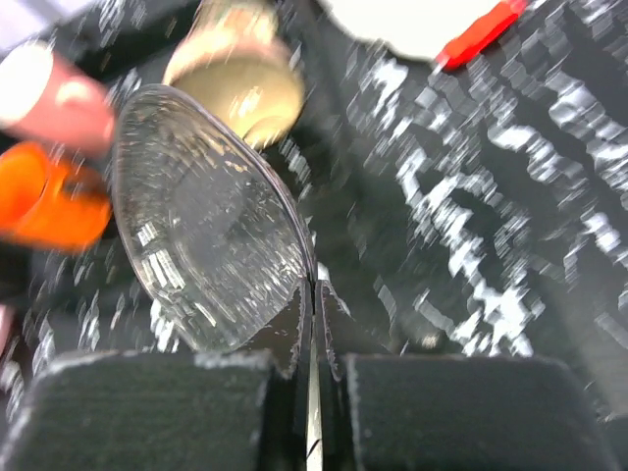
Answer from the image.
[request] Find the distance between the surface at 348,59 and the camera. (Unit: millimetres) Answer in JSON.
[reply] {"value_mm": 422}
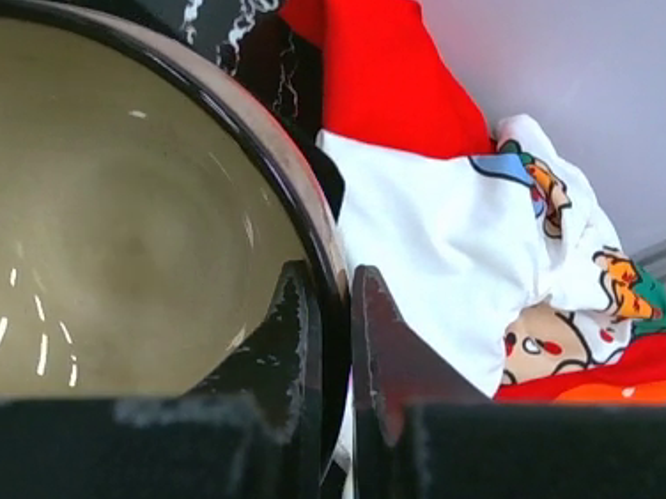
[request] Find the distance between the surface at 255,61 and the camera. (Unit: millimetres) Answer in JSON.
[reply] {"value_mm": 456}
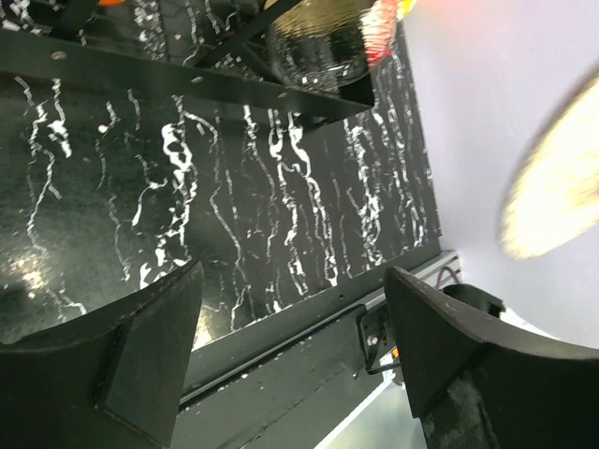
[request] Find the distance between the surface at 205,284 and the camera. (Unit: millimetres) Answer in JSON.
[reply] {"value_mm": 337}
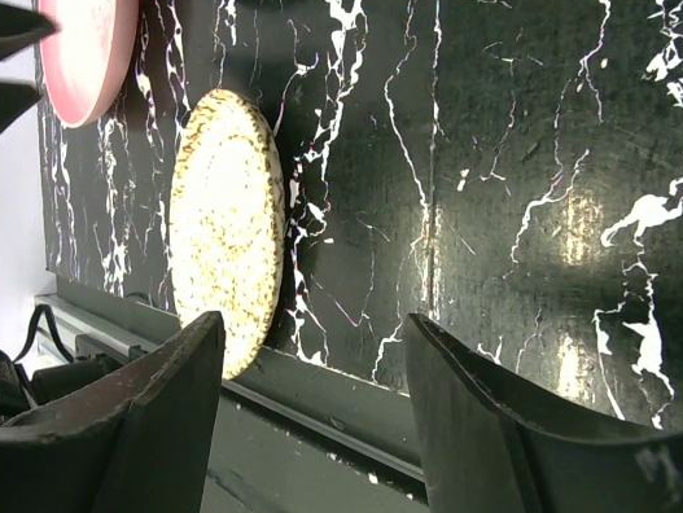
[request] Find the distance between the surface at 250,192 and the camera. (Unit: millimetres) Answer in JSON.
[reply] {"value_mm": 280}
